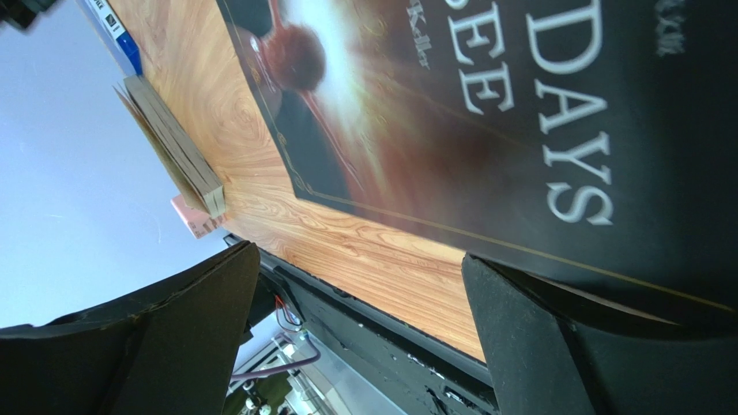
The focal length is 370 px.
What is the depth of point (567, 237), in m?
0.089
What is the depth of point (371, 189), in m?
0.151
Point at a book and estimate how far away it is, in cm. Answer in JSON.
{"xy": [193, 176], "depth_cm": 49.4}
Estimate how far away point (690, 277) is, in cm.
7.1
